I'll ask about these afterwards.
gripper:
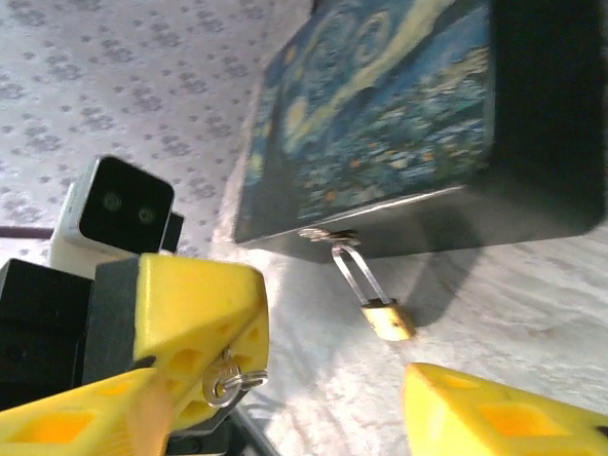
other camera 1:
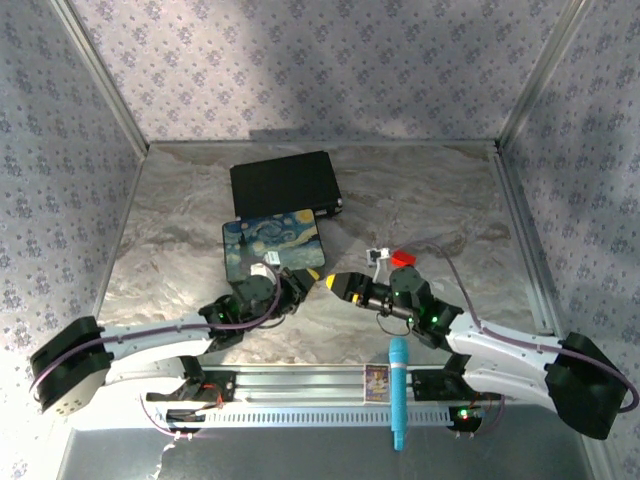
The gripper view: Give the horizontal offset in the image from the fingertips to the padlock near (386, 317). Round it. right: 7 centimeters
